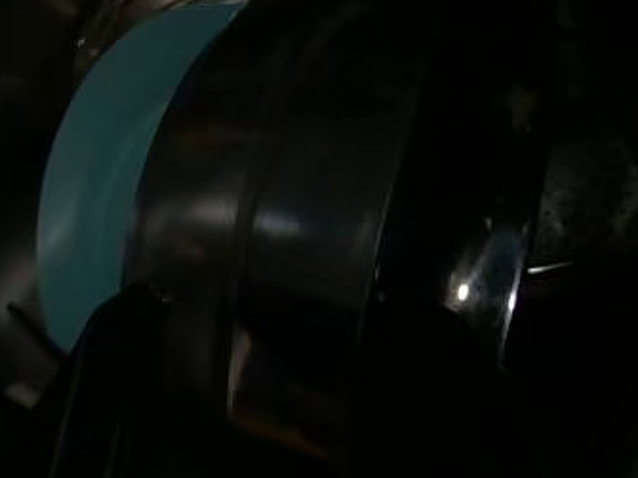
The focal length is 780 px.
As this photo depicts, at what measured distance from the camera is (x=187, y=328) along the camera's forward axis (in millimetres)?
112

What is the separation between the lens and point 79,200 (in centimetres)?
32.4

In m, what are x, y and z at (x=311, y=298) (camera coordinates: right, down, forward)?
(-0.001, 0.008, 0.108)

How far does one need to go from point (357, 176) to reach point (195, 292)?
29 mm

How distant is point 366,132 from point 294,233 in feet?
0.057

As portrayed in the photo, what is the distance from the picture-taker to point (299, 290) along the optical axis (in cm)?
10.8

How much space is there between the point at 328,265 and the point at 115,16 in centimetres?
40.7

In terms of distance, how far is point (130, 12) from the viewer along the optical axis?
46.5cm

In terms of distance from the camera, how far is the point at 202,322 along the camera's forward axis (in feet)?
0.367

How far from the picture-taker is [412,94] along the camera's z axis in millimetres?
111

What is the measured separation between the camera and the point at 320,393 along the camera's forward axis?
109 millimetres

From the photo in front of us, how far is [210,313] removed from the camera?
0.112 m

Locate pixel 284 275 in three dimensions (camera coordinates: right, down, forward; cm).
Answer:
(-0.5, 0.5, 10.9)

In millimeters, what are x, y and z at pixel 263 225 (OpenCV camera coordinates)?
(-8, -2, 111)

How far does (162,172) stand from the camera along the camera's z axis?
122mm

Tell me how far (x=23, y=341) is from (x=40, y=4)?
0.644 feet
